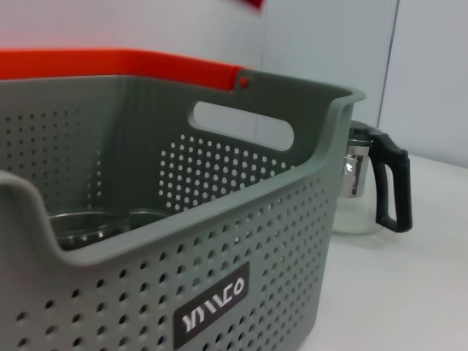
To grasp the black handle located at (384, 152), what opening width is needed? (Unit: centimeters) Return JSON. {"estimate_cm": 3.7}
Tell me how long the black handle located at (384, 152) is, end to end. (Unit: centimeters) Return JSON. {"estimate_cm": 10.7}
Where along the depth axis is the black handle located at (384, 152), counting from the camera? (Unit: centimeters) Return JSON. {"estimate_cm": 55.6}
